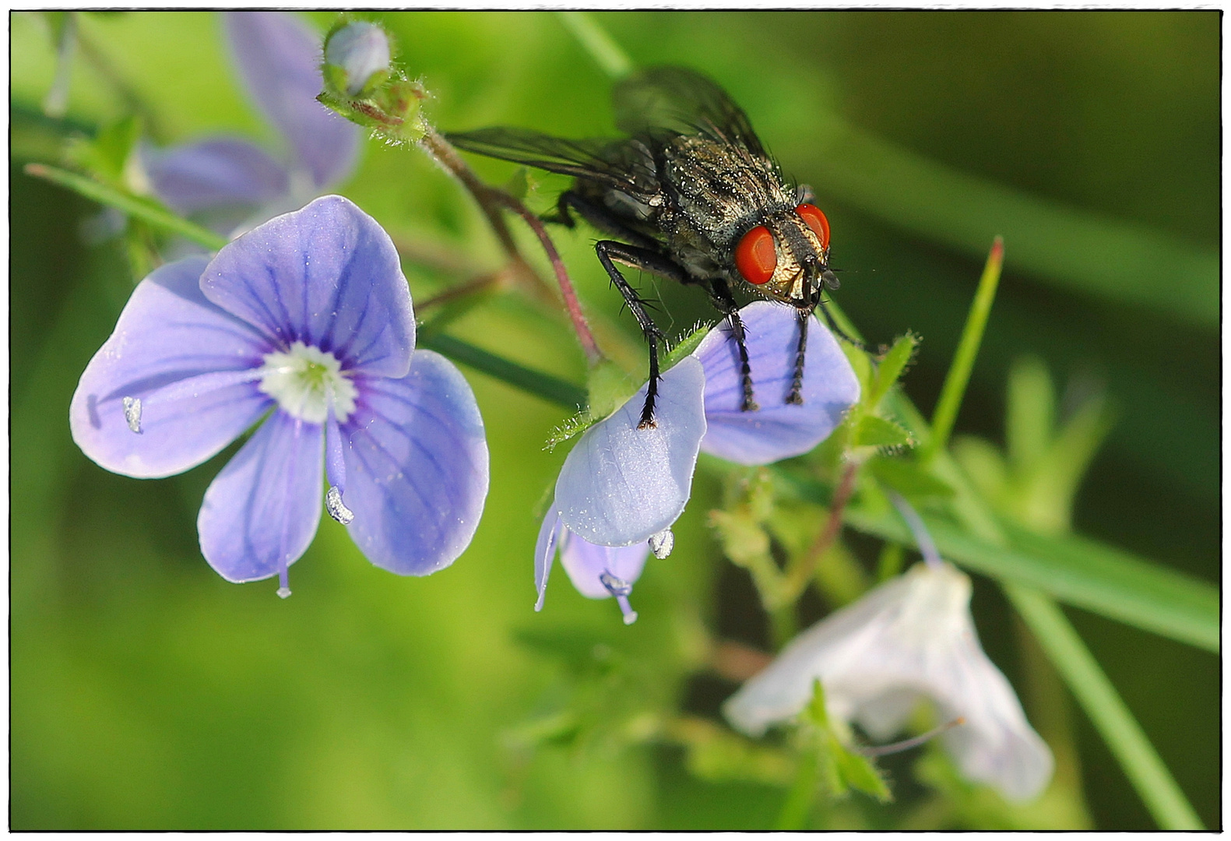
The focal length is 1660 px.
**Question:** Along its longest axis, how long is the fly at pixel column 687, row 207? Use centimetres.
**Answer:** 1.1 centimetres.

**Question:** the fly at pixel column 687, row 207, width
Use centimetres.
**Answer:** 0.5 centimetres.

